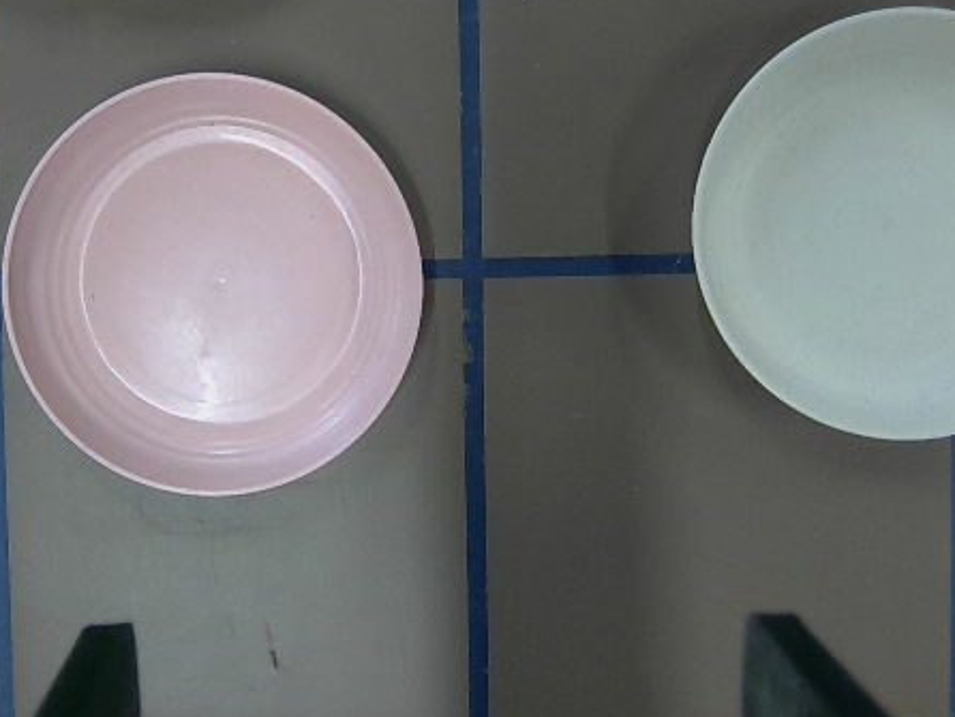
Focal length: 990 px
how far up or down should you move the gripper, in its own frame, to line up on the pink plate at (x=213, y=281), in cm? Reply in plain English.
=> A correction of 2.1 cm up.
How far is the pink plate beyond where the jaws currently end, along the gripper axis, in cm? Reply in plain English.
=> Close to 34.1 cm.
